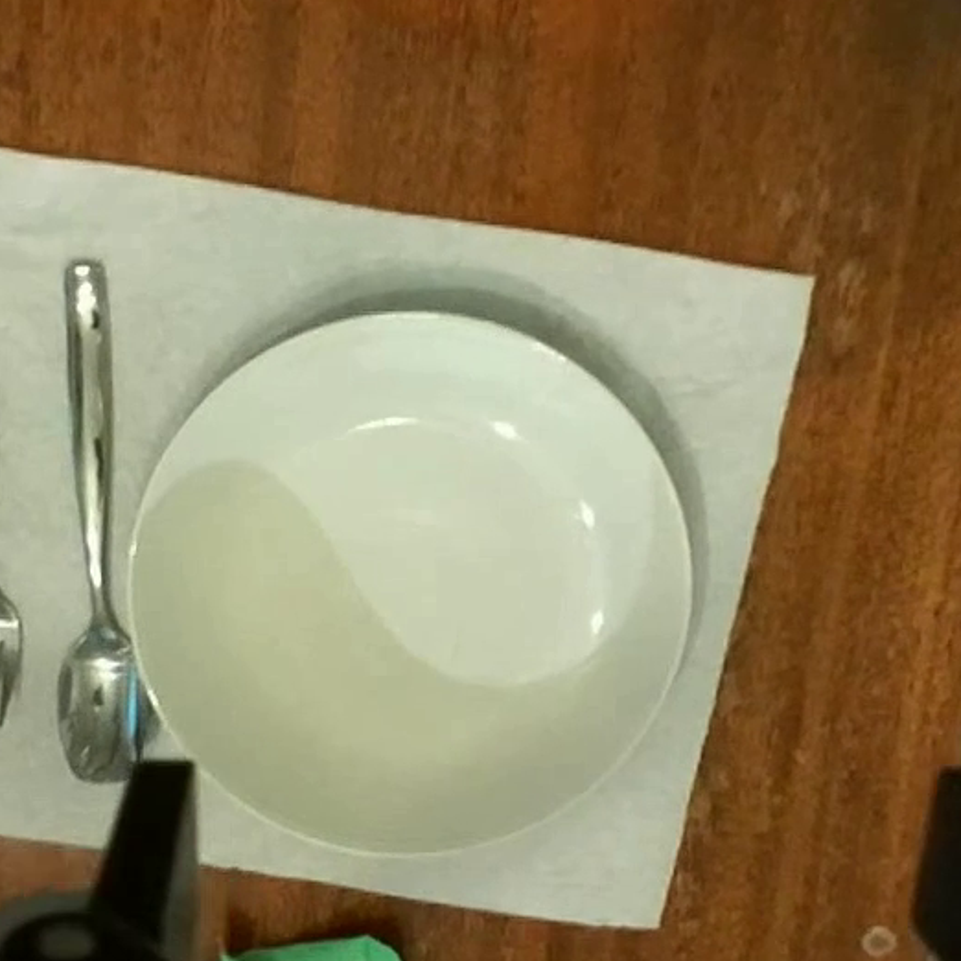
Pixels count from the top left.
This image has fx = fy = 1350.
A string stretched from the plate near <407, 571> to the spoon handle near <89, 280> would measure 16.7 centimeters.
The plate is approximately 21.6 centimeters in width.
As far as I can tell, the plate is 54.2 centimeters from the camera.
